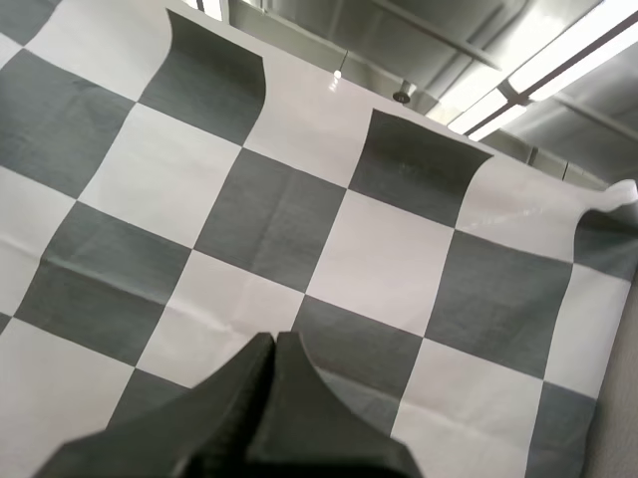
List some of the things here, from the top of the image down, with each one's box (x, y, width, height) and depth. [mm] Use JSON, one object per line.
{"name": "checkered sheet", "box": [0, 0, 637, 478], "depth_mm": 512}
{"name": "fluorescent ceiling light", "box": [509, 0, 129, 93], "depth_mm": 959}

